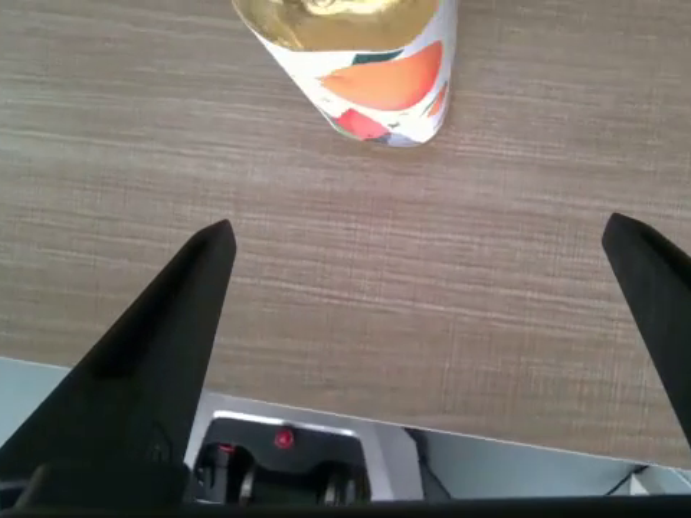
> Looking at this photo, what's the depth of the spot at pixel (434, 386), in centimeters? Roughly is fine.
~24 centimeters.
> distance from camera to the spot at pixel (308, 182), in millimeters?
~259 millimeters.
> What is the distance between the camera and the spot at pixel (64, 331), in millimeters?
~289 millimeters.
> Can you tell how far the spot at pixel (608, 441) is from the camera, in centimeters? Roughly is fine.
~22 centimeters.
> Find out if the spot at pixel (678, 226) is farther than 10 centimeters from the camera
Yes.
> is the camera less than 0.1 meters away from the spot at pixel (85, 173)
No.
